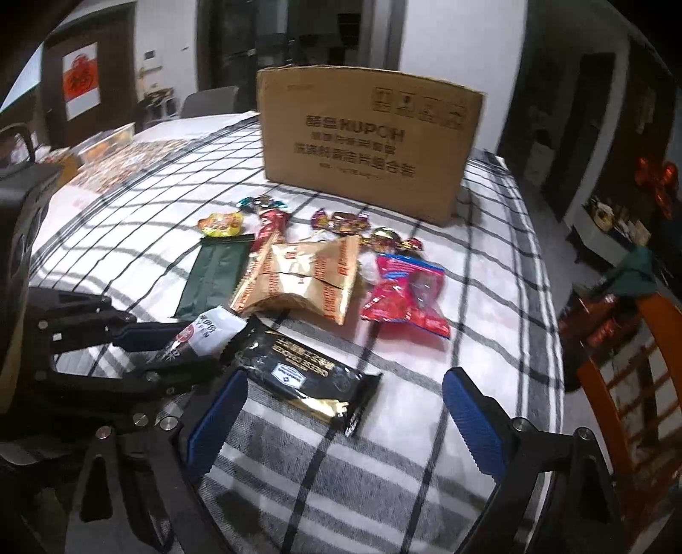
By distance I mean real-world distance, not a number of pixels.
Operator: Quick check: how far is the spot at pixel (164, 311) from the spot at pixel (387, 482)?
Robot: 7.7in
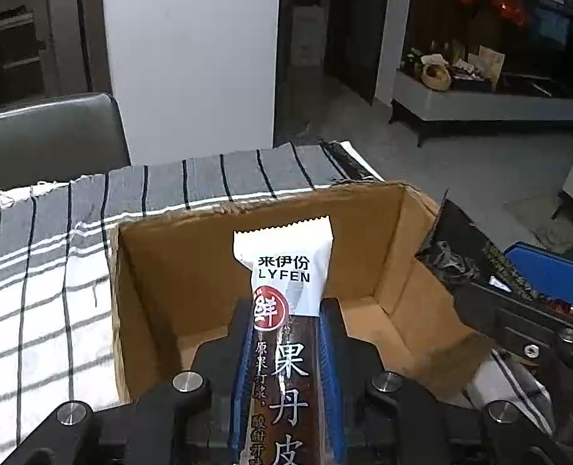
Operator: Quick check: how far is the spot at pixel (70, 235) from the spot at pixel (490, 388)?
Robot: 20.7in
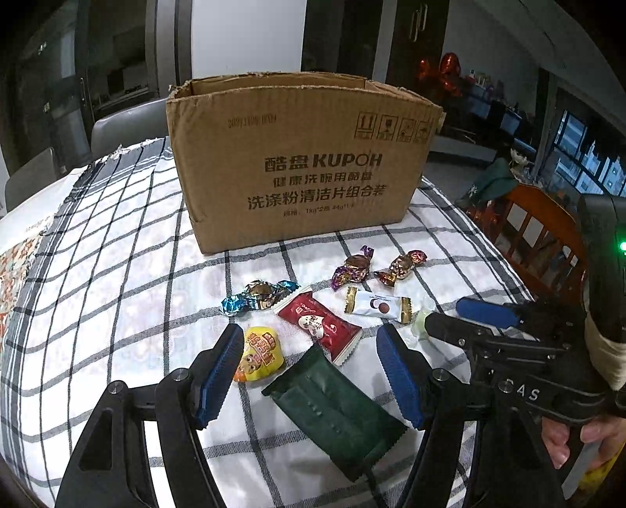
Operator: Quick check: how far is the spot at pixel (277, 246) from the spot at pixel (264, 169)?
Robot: 3.4in
